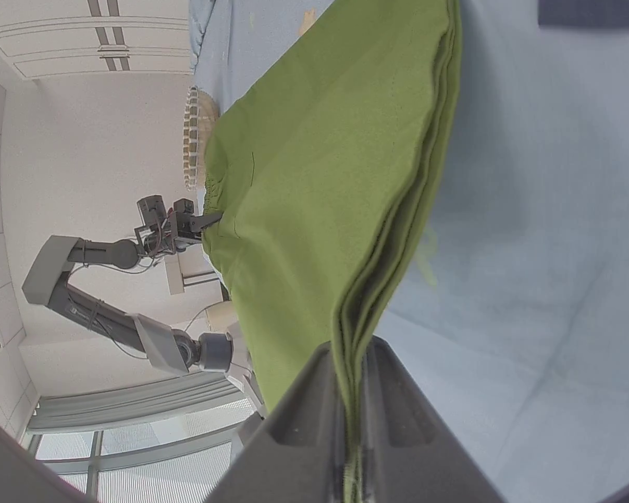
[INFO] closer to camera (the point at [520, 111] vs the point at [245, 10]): the point at [520, 111]
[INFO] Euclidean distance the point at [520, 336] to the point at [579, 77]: 11.4cm
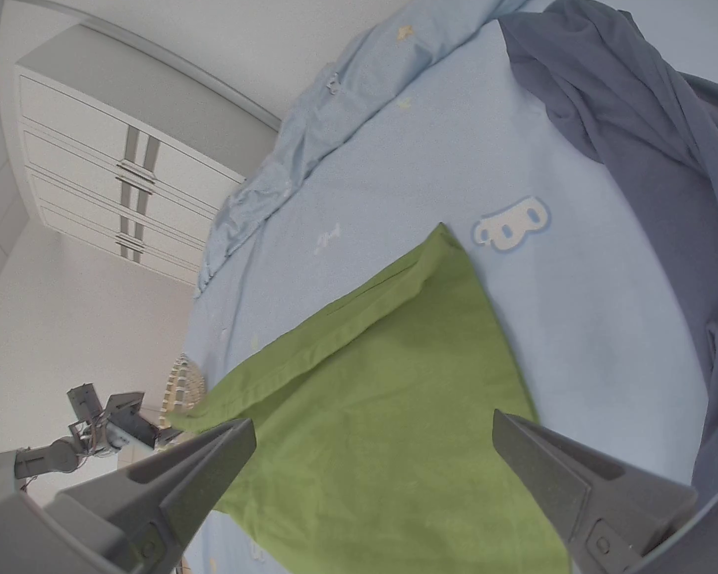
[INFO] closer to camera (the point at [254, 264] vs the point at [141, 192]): the point at [254, 264]
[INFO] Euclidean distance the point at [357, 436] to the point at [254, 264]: 47.5cm
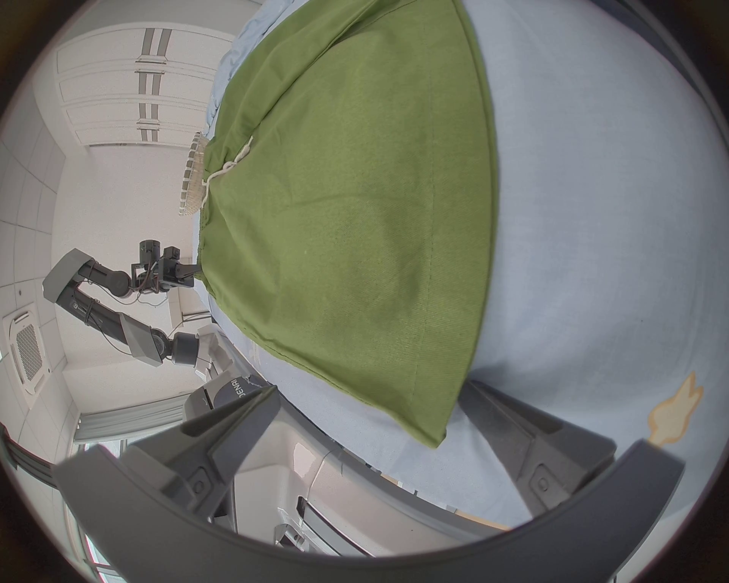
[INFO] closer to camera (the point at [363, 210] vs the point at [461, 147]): the point at [461, 147]
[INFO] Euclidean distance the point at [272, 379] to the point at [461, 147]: 25.7cm
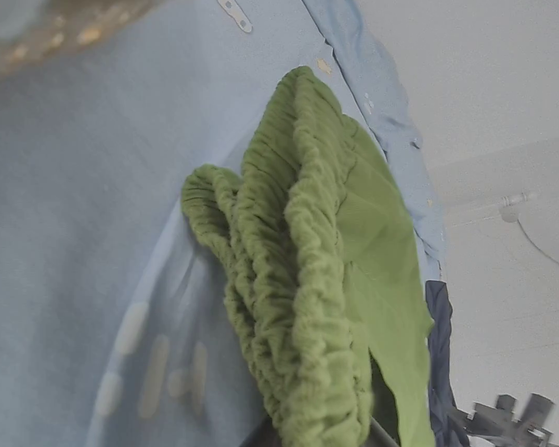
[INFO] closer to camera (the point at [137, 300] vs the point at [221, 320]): the point at [137, 300]
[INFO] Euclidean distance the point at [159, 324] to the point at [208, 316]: 2.2cm
